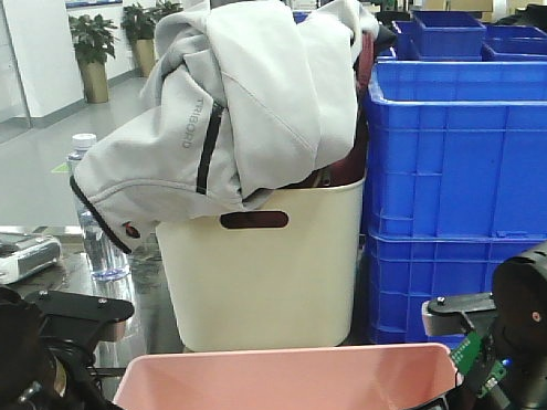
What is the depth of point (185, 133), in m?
0.483
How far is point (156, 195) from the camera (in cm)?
51.6
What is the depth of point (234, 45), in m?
0.494
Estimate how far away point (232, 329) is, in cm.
68.2
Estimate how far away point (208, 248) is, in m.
0.626
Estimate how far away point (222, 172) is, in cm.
49.5
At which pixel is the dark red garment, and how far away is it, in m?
(350, 171), 0.638 m
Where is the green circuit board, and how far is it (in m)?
(469, 349), 0.378 m
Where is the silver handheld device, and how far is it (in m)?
(14, 255), 0.849 m
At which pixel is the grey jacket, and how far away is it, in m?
(240, 101), 0.481 m
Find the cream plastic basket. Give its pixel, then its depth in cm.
(277, 272), 65.0 cm
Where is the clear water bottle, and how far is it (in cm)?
(108, 266), 89.4 cm
